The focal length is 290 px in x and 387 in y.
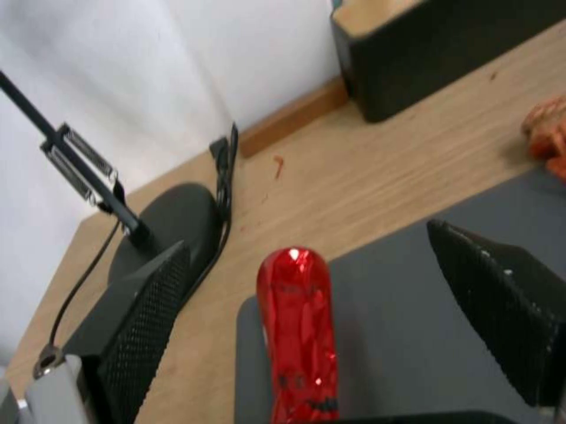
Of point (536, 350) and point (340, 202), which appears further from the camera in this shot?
point (340, 202)

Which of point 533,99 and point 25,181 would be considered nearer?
point 533,99

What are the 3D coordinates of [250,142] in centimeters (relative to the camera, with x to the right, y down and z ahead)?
(-4.6, -7.8, 41.5)

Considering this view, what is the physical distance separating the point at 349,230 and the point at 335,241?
16 millimetres

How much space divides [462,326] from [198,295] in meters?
0.25

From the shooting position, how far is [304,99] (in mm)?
399

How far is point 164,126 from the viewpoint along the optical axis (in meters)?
0.41

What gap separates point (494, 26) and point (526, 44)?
44 millimetres

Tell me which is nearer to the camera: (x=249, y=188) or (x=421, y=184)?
(x=421, y=184)

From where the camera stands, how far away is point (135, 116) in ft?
1.31

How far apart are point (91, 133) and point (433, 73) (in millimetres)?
455

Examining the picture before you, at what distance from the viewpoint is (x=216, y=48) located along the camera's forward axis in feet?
1.18

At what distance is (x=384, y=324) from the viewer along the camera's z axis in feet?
0.71

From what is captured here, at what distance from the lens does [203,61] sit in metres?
0.37

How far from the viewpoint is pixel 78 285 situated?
1.402ft

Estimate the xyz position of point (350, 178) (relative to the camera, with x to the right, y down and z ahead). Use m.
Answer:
(0.076, -0.030, 0.319)

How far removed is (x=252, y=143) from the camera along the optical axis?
41.6cm

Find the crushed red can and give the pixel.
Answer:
[299,330]
